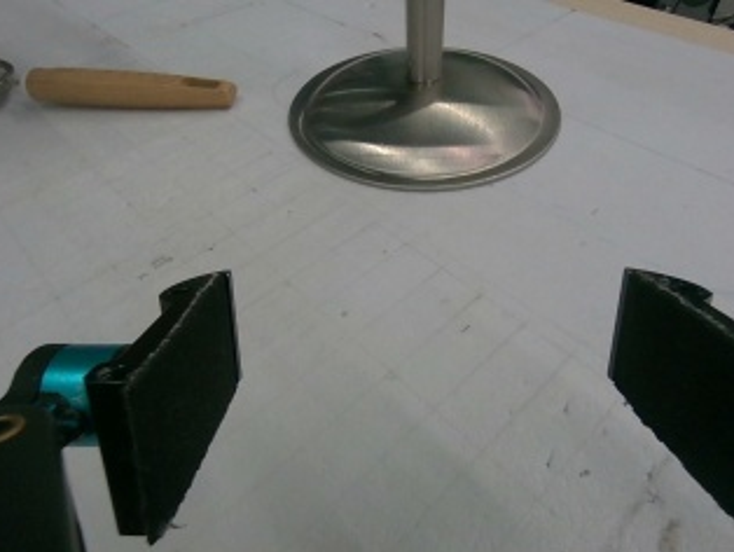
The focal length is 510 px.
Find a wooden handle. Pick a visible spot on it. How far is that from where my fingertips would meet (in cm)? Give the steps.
Where the fingertips would meet: at (410, 319), depth ~ 11.2 cm
Wooden handle: at (71, 87), depth ~ 28.6 cm
Ahead = object depth - fingertip depth = 28.6 - 11.2 = 17.4 cm
Right of the fingertips ~ -17.8 cm
Down from the fingertips ~ -11.9 cm
Total distance = sqrt(ahead**2 + right**2 + down**2) = sqrt(17.4**2 + (-17.8)**2 + (-11.9)**2) = 27.6 cm
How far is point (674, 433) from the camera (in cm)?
8.4
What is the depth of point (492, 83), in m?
0.274
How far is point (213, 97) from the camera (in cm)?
28.4
